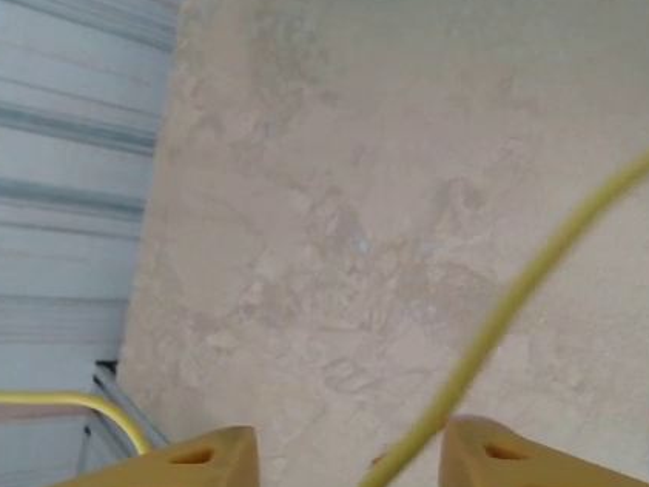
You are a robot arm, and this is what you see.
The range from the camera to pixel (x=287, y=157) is 42.6 centimeters.
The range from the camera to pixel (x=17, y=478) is 66.7 centimeters.
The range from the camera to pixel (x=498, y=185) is 28.4 centimeters.
